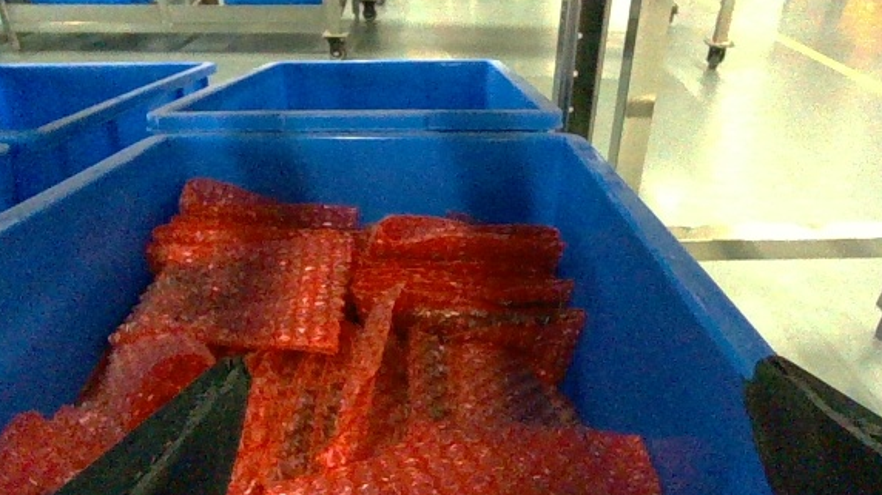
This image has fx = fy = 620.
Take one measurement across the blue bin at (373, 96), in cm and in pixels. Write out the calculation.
True span ≈ 35.4 cm
Endpoints: (180, 100), (539, 94)
Span in the image = √((539 − 180)² + (100 − 94)²) = 359 px
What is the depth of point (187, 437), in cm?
7.7
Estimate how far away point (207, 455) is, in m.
0.08
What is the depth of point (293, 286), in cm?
39.5
